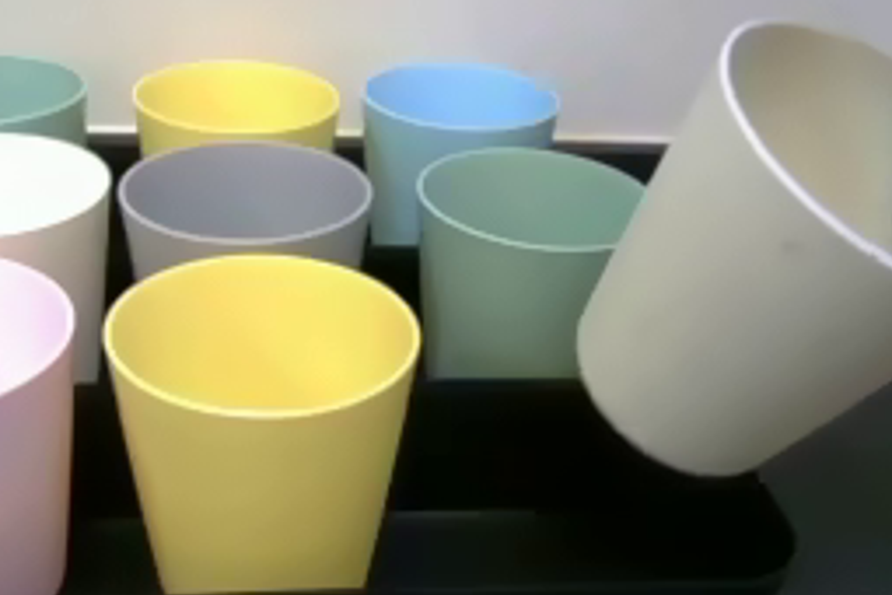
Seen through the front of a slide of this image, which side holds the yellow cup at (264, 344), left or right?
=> Left.
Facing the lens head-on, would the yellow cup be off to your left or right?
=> Right.
